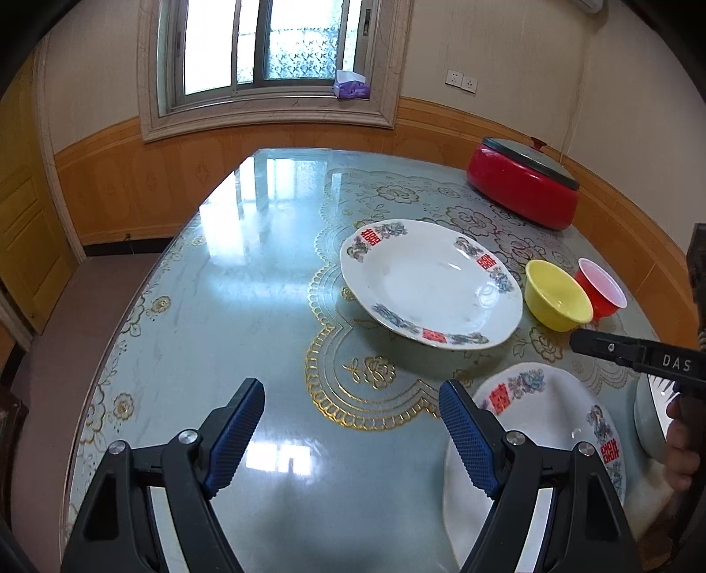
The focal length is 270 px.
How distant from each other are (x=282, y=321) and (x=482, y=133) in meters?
1.491

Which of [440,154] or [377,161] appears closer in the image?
[377,161]

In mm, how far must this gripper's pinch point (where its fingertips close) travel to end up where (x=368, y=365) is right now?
103

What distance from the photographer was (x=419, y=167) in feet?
2.175

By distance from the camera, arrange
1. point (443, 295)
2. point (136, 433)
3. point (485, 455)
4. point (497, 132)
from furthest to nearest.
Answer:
point (497, 132)
point (443, 295)
point (136, 433)
point (485, 455)

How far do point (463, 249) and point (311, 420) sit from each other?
26.9 centimetres

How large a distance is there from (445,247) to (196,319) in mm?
303

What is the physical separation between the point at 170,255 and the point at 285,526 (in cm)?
34.6

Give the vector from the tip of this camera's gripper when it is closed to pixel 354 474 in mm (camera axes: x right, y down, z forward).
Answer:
(2, 84, 35)

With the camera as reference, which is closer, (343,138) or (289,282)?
(289,282)

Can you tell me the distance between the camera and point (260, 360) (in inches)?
8.75

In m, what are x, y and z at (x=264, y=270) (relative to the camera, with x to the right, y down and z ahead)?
(-0.100, -0.042, 0.301)

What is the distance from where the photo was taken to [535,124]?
3.328 feet

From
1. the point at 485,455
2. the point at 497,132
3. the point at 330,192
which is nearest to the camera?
the point at 485,455

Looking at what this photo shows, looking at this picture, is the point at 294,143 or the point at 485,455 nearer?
the point at 485,455

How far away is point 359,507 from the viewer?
0.487 feet

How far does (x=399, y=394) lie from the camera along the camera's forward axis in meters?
0.214

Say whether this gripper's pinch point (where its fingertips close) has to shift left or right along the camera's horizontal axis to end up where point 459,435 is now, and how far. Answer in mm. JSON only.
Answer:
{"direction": "right", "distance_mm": 42}

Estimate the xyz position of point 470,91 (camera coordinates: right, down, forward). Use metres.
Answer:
(0.601, -1.093, 0.944)

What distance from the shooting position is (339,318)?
26.4cm

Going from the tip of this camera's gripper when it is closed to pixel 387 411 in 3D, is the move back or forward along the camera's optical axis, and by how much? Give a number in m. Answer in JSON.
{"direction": "forward", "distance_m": 0.072}

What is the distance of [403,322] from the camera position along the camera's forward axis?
22.6 cm

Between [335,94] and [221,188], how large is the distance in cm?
97.0

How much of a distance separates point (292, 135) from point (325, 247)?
114.6 cm

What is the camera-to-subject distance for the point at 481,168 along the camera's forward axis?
21.20 inches

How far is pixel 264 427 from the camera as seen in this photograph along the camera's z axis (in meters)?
0.183

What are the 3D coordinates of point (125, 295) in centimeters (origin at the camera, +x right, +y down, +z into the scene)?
(-140.7, -6.9, 125.5)
